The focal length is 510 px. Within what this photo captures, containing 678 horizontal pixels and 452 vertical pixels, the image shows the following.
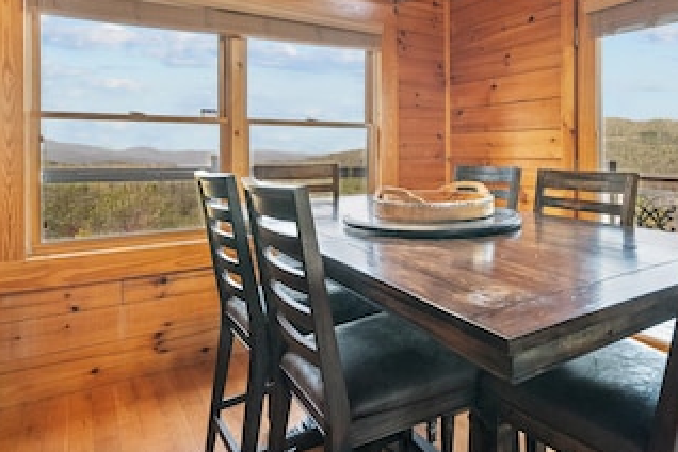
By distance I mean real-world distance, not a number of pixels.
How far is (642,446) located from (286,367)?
0.90 metres

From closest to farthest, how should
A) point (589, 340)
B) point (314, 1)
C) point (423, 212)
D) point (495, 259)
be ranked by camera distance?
1. point (589, 340)
2. point (495, 259)
3. point (423, 212)
4. point (314, 1)

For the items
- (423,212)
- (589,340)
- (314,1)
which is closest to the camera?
(589,340)

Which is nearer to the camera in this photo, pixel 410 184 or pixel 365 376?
pixel 365 376

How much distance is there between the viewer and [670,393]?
0.89 m

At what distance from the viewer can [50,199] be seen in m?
2.80

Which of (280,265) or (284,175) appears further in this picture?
(284,175)

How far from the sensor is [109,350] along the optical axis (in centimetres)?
290

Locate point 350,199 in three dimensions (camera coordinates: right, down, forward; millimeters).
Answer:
(85, -145, 2548)

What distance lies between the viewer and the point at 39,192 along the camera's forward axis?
9.06 ft

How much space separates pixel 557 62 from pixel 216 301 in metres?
2.35

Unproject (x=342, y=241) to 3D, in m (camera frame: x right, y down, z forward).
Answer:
(0.03, 0.04, 1.56)

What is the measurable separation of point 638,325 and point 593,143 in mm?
1916

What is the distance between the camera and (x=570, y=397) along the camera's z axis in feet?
3.59

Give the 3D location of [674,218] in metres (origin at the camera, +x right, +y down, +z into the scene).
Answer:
(1.67, -0.03, 2.30)

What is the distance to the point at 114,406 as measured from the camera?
2696 mm

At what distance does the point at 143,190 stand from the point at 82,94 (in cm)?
56

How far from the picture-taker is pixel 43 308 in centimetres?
277

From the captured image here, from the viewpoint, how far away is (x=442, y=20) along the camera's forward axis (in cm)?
351

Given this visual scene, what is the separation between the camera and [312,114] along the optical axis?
330cm

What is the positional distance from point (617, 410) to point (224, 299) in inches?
56.6

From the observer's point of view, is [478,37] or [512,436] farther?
[478,37]

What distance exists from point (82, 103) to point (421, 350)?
2.25 metres
